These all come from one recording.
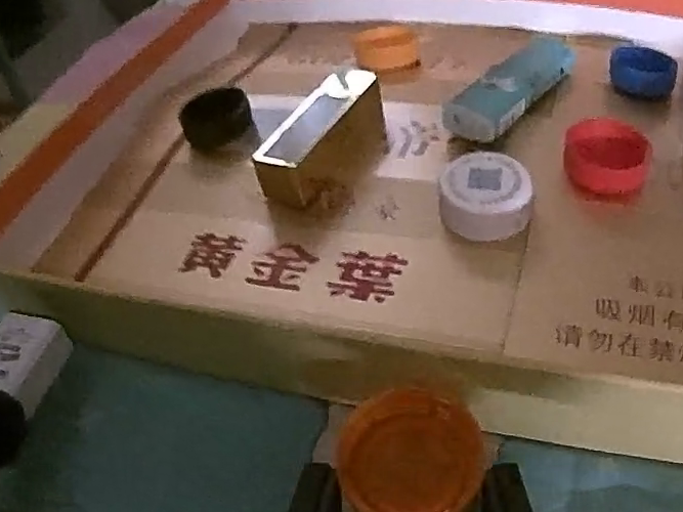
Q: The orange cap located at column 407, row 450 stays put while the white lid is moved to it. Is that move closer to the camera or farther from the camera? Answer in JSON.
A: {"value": "closer"}
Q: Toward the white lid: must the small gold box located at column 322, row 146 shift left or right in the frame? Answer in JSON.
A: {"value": "right"}
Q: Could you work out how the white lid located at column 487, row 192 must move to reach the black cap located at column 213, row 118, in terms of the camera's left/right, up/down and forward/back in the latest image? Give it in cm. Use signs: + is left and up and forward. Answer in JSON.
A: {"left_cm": 10.3, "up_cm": 4.1, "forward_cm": 4.4}
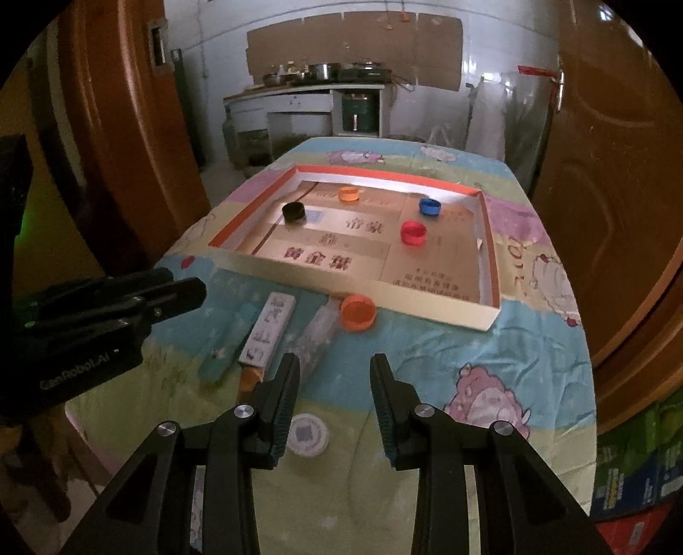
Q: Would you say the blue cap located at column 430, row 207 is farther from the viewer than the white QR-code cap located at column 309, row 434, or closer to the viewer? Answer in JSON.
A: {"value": "farther"}
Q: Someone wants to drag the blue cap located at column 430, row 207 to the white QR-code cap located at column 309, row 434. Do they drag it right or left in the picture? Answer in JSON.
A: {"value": "left"}
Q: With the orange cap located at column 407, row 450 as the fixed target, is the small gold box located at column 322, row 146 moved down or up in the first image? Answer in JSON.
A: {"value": "down"}
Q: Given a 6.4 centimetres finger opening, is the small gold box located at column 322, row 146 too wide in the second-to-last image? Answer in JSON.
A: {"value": false}
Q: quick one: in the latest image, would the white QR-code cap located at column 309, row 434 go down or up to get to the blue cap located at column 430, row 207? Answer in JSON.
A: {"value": "up"}
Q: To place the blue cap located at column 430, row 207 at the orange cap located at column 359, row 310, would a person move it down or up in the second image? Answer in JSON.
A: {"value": "down"}
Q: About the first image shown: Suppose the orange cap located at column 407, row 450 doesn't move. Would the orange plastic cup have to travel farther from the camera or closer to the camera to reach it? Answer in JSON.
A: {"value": "closer"}
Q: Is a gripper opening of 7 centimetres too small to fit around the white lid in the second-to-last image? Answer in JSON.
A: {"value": false}
